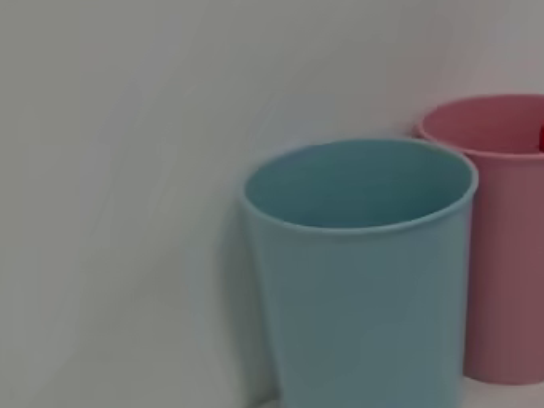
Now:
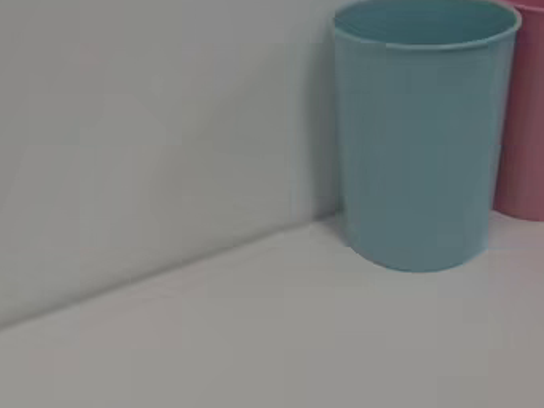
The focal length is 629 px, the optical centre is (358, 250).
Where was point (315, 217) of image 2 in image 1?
out of view
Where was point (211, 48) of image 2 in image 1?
[90, 237]
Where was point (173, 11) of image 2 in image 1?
[33, 200]
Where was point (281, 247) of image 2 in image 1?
out of view
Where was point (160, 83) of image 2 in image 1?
[22, 290]
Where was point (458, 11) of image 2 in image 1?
[397, 159]
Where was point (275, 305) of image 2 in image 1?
out of view
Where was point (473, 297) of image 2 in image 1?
out of view
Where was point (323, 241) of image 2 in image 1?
out of view
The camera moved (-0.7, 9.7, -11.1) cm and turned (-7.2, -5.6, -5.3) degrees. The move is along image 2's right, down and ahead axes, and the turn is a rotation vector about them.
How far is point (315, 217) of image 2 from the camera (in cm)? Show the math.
Same point in image 1: out of view, so can't triangulate
Depth: about 68.6 cm
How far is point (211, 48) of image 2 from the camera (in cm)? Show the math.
Same point in image 1: (90, 237)
Lens distortion: small
With the camera's turn undone = (90, 237) rotated by (7.2, 5.6, 5.3) degrees = (163, 138)
Shift in y = 138 - 48 = 90 px
Pixels from centre = 138 - 250 = -112 px
Depth = (focal length * move down - pixels from centre * move ahead) / shift = (629 * 9.7 - (-112) * (-11.1)) / 90 = (6101.3 - 1243.2) / 90 = 4858.1 / 90 = 54.0 cm
